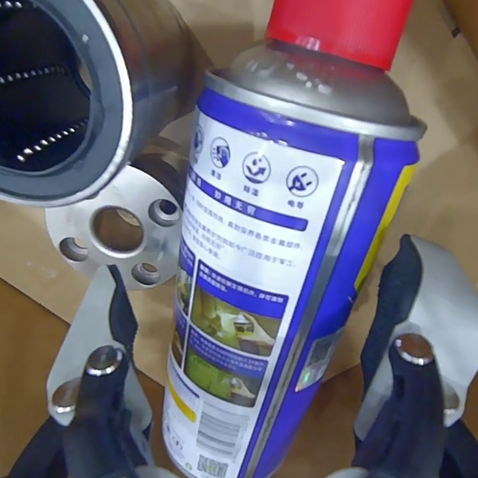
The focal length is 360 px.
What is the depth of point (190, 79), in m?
0.12
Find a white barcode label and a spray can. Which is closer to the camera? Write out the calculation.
White barcode label: at (220, 430), depth ≈ 12.6 cm
Spray can: at (303, 143), depth ≈ 7.0 cm
Compare the depths: 7.0 < 12.6
Answer: spray can
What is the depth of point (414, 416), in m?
0.07
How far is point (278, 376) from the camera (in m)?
0.11
